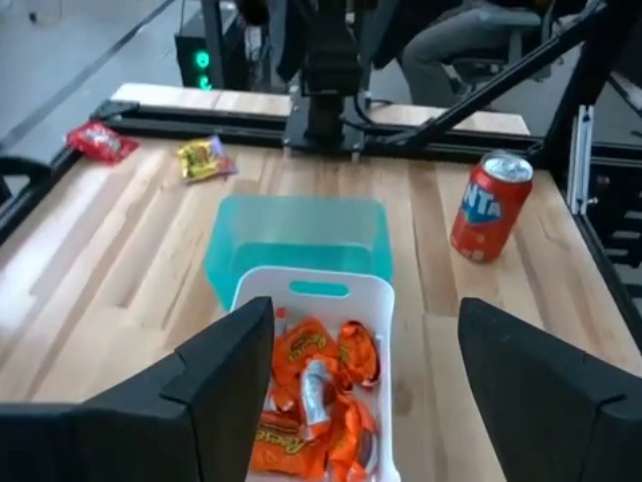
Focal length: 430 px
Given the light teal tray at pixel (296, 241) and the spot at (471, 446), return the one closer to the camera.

the spot at (471, 446)

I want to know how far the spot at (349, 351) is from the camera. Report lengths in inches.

16.0 inches

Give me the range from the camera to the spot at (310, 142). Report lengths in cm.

67.6 centimetres

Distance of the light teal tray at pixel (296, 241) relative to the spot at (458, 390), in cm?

25.3 centimetres

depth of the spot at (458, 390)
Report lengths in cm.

40.4 centimetres

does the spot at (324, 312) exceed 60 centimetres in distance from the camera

no

